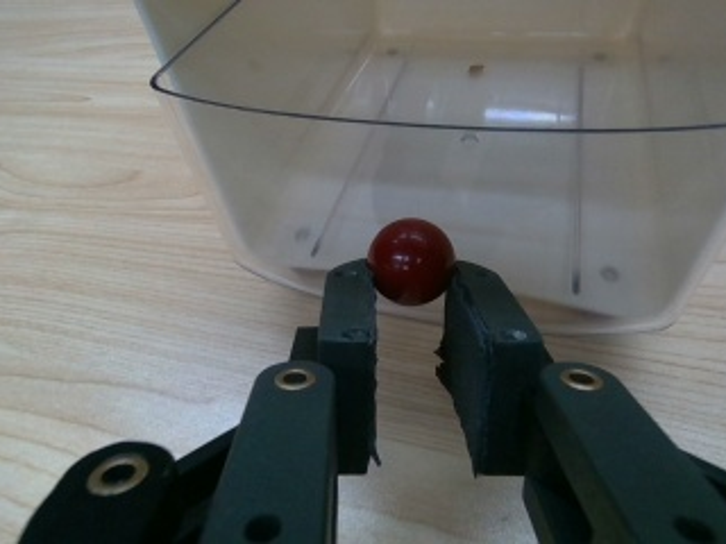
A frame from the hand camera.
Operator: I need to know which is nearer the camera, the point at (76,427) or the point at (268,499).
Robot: point at (268,499)
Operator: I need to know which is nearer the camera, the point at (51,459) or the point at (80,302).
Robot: point at (51,459)
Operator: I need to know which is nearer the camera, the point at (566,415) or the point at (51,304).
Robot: point at (566,415)
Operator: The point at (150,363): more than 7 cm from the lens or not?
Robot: Yep
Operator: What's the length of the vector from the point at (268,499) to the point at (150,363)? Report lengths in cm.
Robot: 12.6
